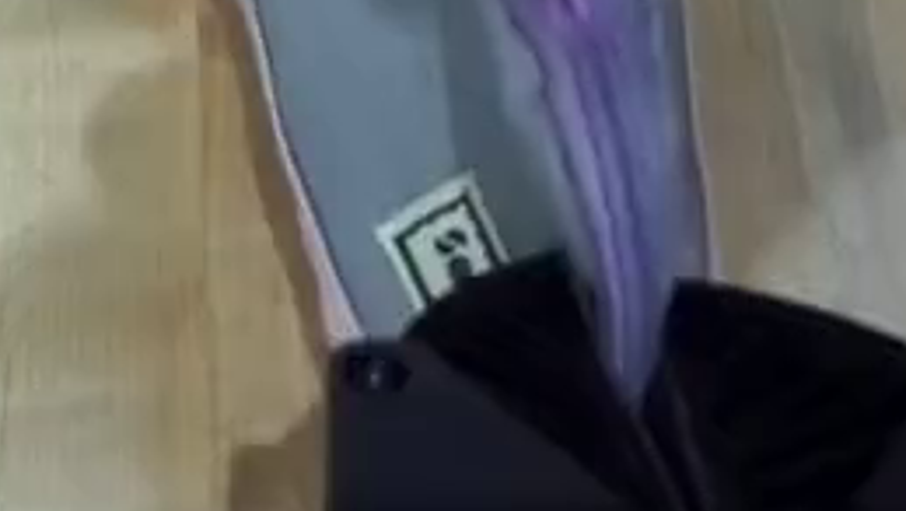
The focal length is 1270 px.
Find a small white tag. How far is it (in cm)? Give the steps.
Position in the image: (442, 243)
Edge pixels: (397, 264), (488, 219)
Size in the image = √((488 - 397)² + (264 - 219)²) = 102 px
Actual size ≈ 1.7 cm
Distance from the camera = focal length × actual size / size in the image = 1270 × 1.7 / 102 = 21.2 cm
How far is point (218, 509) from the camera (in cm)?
25.1
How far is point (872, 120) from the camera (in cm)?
29.8
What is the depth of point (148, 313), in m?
0.263
